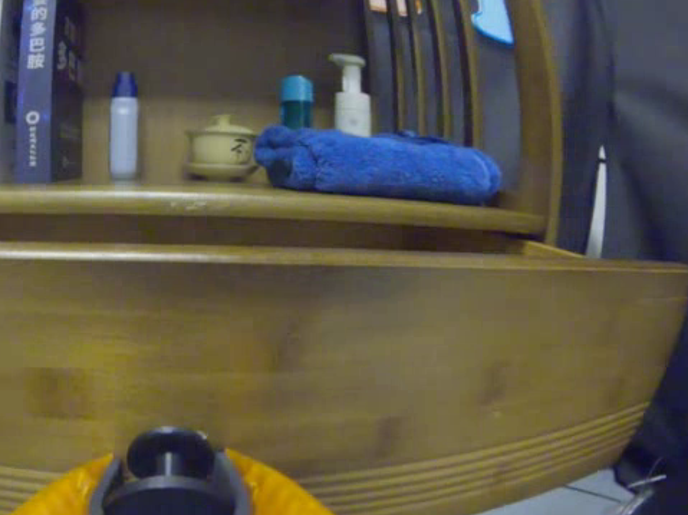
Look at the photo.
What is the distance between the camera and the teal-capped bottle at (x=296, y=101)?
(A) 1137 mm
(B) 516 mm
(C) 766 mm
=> B
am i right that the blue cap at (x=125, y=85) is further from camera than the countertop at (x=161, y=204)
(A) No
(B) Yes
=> B
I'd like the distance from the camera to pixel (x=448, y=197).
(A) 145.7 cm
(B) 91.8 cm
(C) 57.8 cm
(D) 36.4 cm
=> D
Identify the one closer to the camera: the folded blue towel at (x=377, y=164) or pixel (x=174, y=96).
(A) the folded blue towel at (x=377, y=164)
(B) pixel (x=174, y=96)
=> A
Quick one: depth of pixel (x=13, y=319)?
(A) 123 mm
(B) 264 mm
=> A
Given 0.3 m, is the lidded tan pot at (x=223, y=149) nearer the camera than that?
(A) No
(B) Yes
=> A
